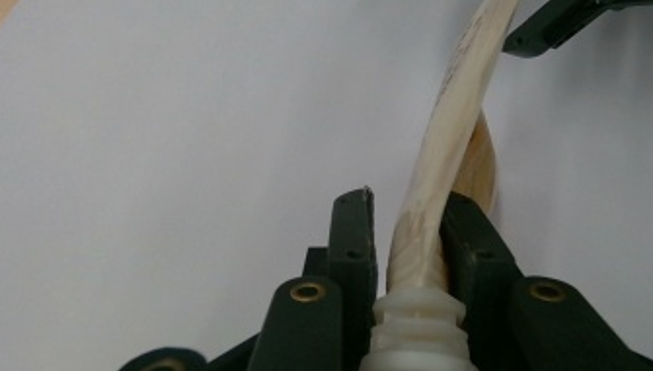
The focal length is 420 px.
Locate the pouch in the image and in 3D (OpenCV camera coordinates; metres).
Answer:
[441, 151], at (0.028, -0.008, 0.103)

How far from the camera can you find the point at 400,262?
90mm

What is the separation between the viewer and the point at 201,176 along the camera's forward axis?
0.837 ft

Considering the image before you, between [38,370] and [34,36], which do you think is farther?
[34,36]

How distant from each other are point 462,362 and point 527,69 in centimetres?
21.1

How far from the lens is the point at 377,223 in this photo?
21.9 cm

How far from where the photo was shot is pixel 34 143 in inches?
11.68

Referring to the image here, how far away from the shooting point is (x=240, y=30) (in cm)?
29.6

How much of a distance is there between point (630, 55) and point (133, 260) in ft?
0.975

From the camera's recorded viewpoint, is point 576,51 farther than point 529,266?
Yes

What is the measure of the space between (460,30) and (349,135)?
0.096 m

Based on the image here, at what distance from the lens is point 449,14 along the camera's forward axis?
0.859ft

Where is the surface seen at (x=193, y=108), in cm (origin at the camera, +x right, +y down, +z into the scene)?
(-8.4, -4.9, 27.7)

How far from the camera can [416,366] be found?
0.066 metres

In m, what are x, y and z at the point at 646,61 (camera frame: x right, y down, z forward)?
(0.172, -0.067, 0.217)

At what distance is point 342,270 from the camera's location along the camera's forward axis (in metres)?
0.081

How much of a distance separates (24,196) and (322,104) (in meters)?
0.198

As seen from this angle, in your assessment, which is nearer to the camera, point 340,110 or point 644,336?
point 644,336
